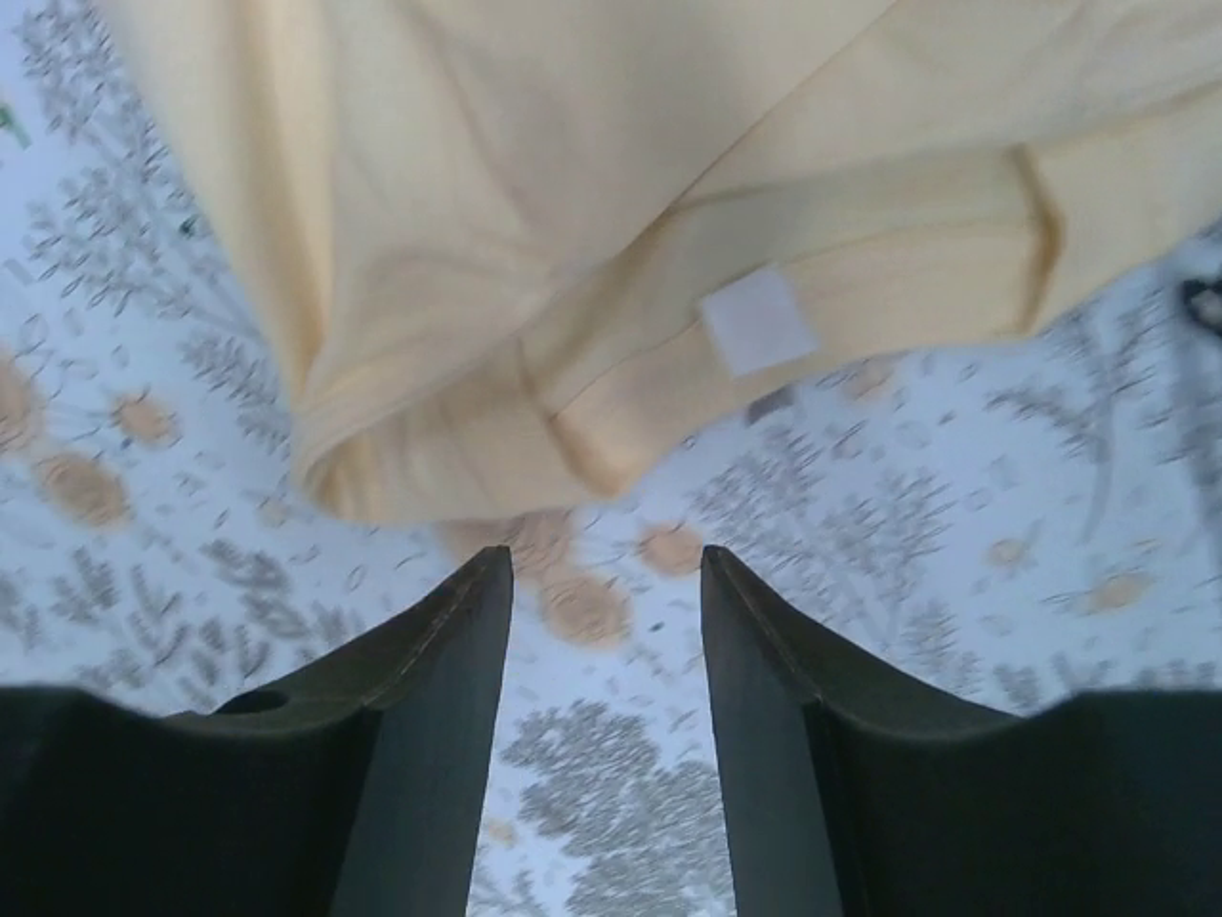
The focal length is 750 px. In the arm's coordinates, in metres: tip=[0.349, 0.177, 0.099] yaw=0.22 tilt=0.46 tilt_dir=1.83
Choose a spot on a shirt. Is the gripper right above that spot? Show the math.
Shirt: at (575, 251)
Spot straight below the gripper: (613, 426)
Error right in the picture ~ -0.009 m
Error up in the picture ~ 0.052 m
Picture right, in the arm's axes = (cos(yaw), sin(yaw)) = (cos(0.22), sin(0.22)) = (0.976, 0.218)
Picture up, in the arm's axes = (-sin(yaw), cos(yaw)) = (-0.218, 0.976)
Move = error right * picture right + error up * picture up = -0.009 * (0.976, 0.218) + 0.052 * (-0.218, 0.976) = (-0.020, 0.049) m
Goal = tip + move = (0.349, 0.177) + (-0.020, 0.049) = (0.329, 0.226) m
Distance to move = sqrt((-0.020)**2 + 0.049**2) = 0.053 m
Lined up (within 0.02 m)? 0.053 >= 0.02, so no
